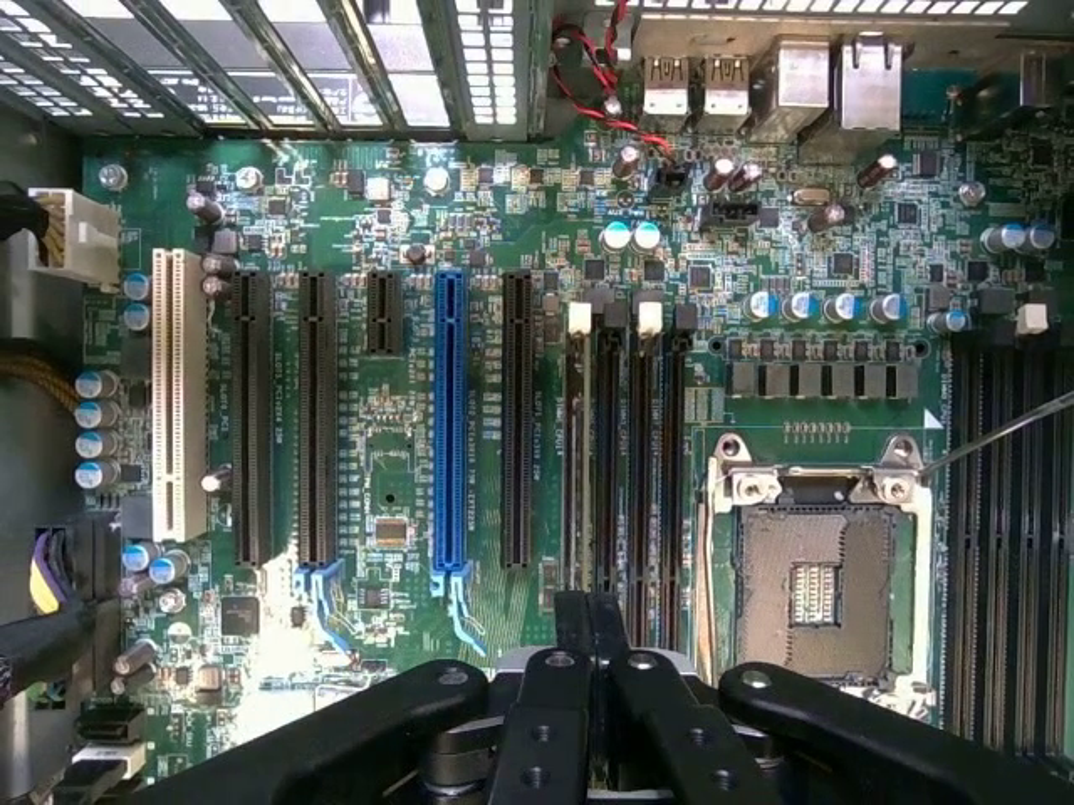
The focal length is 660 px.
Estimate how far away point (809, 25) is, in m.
0.17
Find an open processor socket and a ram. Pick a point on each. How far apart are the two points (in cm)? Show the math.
Open processor socket: pixel (823, 579), depth ≈ 20.9 cm
Ram: pixel (579, 453), depth ≈ 20.7 cm
Difference in the image plane ≈ 8.8 cm
Depth difference = 20.9 − 20.7 = 0.2 cm
Total distance = √(difference in the image plane² + depth difference²) = √(8.8² + 0.2²) = 8.8 cm
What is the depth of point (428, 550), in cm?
20.8
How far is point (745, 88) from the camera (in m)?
0.19
